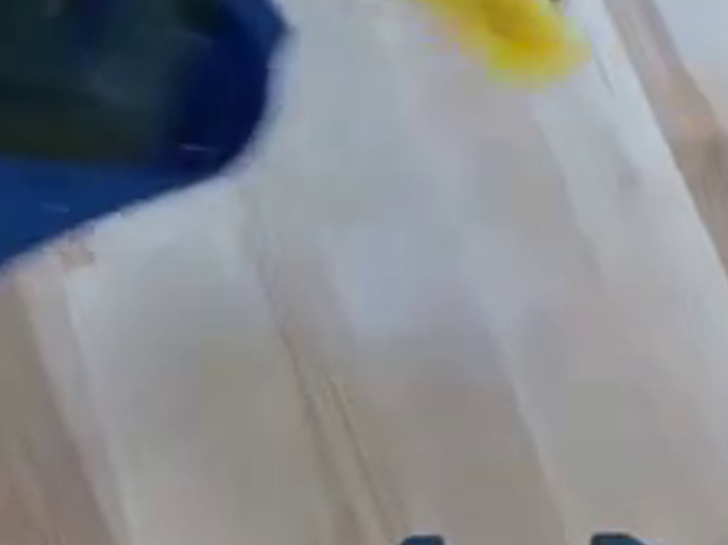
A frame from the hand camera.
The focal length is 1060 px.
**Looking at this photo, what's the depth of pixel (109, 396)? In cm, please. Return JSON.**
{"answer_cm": 35.4}

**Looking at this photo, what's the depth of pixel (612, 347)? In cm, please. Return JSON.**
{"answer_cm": 36.4}

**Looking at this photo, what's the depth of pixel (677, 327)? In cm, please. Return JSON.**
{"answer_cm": 36.8}

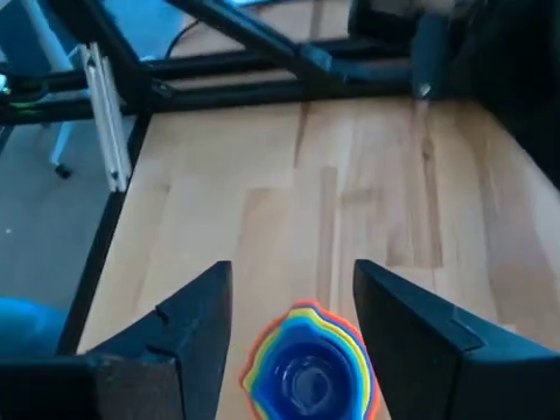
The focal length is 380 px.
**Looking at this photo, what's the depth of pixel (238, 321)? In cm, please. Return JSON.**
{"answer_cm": 32.1}

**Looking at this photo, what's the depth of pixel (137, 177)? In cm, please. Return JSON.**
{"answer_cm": 42.0}

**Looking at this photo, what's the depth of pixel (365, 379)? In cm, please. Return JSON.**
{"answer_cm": 22.2}

